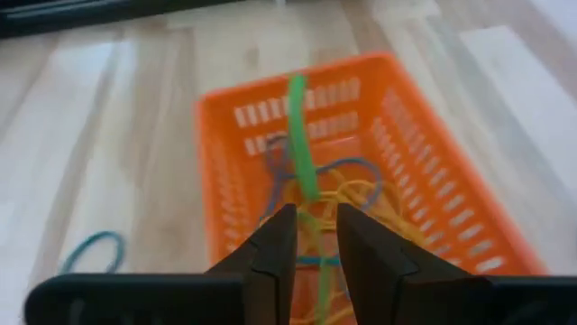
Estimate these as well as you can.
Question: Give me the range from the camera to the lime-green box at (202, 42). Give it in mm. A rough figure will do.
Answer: not in the image

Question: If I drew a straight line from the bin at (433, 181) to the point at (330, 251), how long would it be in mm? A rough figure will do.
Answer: 65

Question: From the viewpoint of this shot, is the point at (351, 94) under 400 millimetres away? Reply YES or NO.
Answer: YES

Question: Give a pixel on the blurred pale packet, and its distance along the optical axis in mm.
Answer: blurred pale packet not visible

